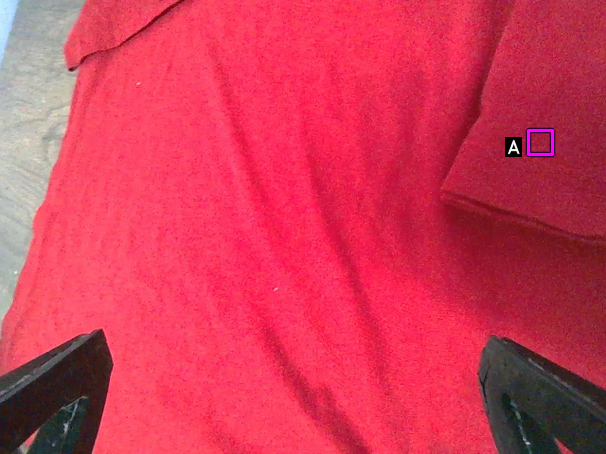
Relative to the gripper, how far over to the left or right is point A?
right by 9.2 cm
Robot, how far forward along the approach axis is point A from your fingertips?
7.6 cm
